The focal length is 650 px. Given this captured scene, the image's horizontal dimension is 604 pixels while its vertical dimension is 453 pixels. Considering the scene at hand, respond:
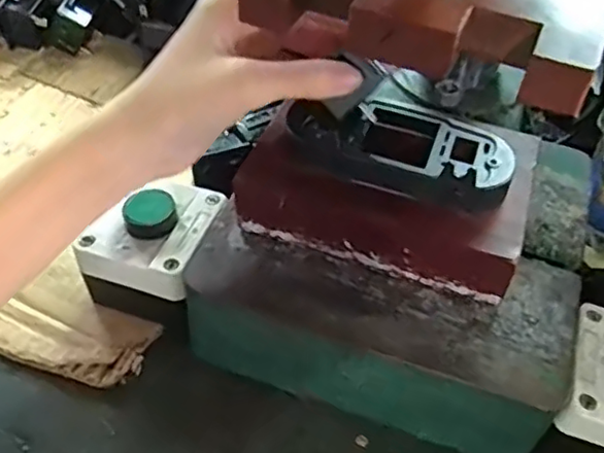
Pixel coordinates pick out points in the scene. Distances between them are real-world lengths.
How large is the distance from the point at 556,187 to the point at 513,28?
160 mm

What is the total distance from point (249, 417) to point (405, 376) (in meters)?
0.091

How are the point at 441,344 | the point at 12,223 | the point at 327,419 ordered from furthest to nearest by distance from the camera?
the point at 327,419
the point at 441,344
the point at 12,223

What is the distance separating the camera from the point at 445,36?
0.238m

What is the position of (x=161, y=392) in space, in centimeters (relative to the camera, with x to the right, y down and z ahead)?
(-7.8, 9.2, 35.7)

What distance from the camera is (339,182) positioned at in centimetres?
32.8

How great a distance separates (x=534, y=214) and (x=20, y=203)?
10.59 inches

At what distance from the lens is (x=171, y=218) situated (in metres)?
0.357

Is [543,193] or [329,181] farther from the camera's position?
[543,193]

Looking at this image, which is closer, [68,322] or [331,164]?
[331,164]

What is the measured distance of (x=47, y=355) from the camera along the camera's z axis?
0.364m

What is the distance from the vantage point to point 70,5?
0.514m

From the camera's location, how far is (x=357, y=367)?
317mm

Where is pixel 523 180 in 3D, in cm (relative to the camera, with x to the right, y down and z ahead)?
(11.2, -2.3, 32.7)

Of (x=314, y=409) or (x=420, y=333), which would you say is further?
(x=314, y=409)

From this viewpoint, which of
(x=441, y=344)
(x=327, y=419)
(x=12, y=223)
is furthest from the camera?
(x=327, y=419)

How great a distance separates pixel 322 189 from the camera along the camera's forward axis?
0.328m

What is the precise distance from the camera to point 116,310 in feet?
1.259

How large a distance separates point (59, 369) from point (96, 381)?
0.072 ft

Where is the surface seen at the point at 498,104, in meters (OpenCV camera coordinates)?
(0.133, -0.083, 0.437)

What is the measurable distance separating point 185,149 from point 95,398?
0.502ft

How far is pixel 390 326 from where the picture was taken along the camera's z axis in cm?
31.1

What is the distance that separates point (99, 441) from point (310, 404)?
0.112 meters
